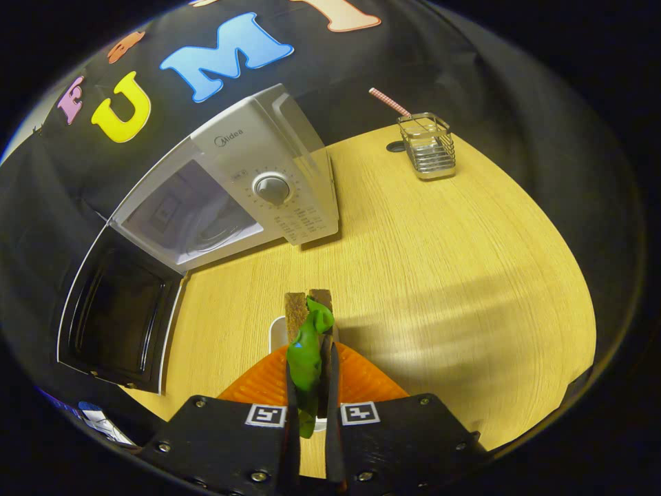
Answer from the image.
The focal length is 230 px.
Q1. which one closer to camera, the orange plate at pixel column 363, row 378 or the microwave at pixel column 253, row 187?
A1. The orange plate.

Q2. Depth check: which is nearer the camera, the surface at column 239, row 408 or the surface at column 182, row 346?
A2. The surface at column 239, row 408.

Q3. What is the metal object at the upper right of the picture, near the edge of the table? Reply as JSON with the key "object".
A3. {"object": "small wire basket"}

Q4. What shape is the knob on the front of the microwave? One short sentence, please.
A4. The knob is round.

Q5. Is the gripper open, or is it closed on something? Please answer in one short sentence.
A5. The gripper is closed on a green object.

